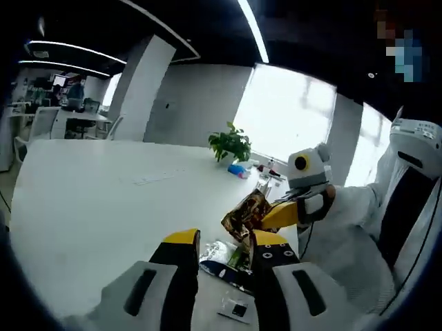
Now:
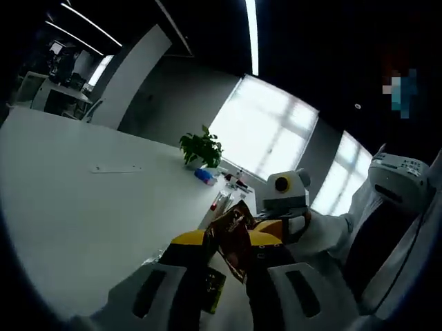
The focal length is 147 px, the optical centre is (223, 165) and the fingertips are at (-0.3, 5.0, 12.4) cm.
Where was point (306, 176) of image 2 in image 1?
[324, 151]
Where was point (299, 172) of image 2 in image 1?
[317, 149]
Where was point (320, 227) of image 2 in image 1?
[346, 199]
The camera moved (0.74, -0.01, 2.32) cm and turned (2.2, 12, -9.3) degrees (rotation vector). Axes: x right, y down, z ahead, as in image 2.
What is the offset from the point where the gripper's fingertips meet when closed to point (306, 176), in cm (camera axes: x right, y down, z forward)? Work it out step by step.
In image 1: (324, 151)
Lens distortion: too large to triangulate
Estimated depth ≈ 24.3 cm
Right of the camera ≈ 15.4 cm
Down from the camera ≈ 2.0 cm
From the fingertips = (right, down, depth) - fingertips = (15.4, 2.0, 24.3) - (-0.3, 5.0, 12.4) = (15.7, -3.0, 11.9) cm
Between the fingers? no
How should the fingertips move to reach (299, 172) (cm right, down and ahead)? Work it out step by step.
In image 1: (317, 149)
Lens distortion: too large to triangulate
Estimated depth ≈ 24.6 cm
Right of the camera ≈ 14.0 cm
Down from the camera ≈ 1.4 cm
From the fingertips = (right, down, depth) - fingertips = (14.0, 1.4, 24.6) - (-0.3, 5.0, 12.4) = (14.3, -3.6, 12.2) cm
Between the fingers? no
